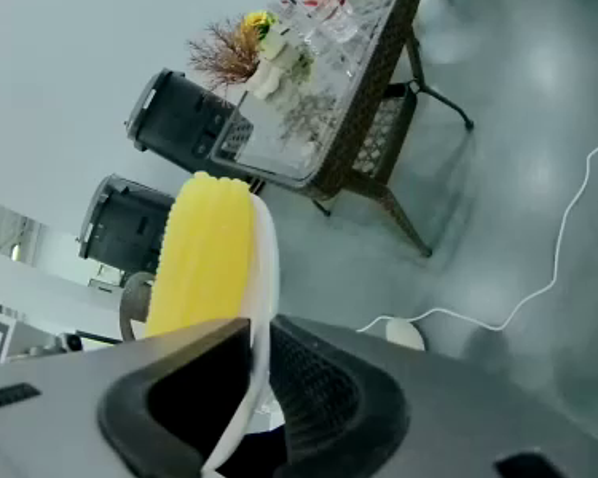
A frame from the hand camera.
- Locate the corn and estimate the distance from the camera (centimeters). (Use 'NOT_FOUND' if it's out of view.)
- (x=204, y=257), 12.2 cm
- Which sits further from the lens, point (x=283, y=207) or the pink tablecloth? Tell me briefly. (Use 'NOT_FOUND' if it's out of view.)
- NOT_FOUND
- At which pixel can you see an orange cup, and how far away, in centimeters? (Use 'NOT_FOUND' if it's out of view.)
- NOT_FOUND
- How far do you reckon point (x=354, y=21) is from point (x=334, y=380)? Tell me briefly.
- They're about 63.3 cm apart.
